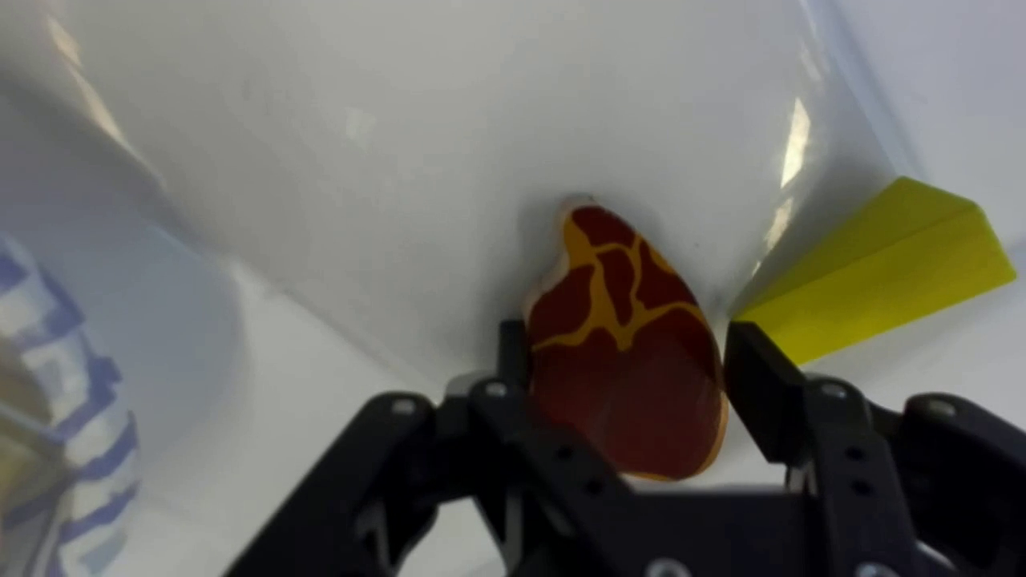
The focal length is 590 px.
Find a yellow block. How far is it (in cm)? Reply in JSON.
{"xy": [910, 259], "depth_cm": 15.0}
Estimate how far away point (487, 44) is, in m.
0.133
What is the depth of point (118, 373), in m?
0.155
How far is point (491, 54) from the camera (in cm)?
13.4
